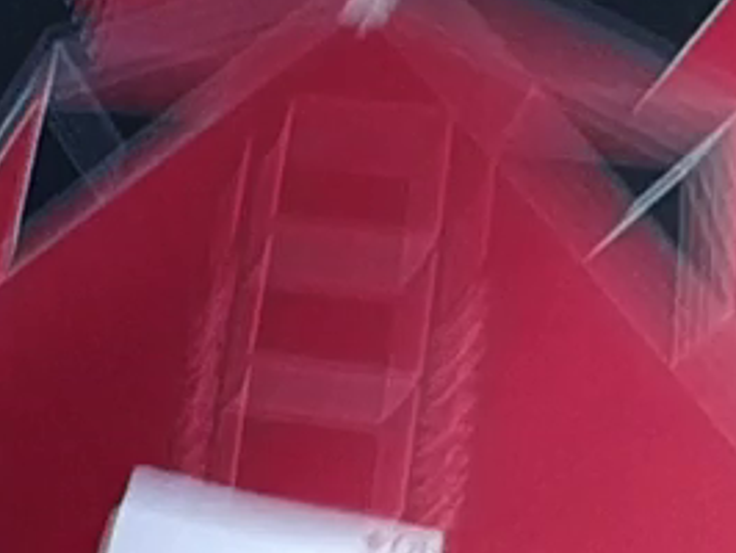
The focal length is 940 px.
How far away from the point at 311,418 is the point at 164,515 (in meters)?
0.048

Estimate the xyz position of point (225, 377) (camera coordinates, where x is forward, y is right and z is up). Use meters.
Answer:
(0.254, -0.039, -0.028)

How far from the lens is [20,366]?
260mm

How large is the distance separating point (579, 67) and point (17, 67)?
0.172 meters

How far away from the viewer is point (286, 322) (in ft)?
0.838

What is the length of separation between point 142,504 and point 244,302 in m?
0.062

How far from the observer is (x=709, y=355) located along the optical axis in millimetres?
243

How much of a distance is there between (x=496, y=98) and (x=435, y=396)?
0.085 m

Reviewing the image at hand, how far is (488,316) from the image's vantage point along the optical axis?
25.1 cm

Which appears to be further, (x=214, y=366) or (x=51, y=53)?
(x=51, y=53)

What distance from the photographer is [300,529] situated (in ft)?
0.796

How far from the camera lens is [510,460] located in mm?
244

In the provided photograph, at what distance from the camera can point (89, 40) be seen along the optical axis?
277mm

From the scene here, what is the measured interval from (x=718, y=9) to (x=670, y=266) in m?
0.080

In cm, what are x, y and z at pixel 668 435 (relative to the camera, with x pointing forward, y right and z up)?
(24.1, 7.9, -4.3)

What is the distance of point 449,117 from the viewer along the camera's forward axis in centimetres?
26.1

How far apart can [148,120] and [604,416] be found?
0.506 ft

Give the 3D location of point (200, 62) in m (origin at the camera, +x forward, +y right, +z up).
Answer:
(0.272, -0.050, 0.063)

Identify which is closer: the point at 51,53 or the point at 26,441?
the point at 26,441

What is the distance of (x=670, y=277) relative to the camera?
24.8cm
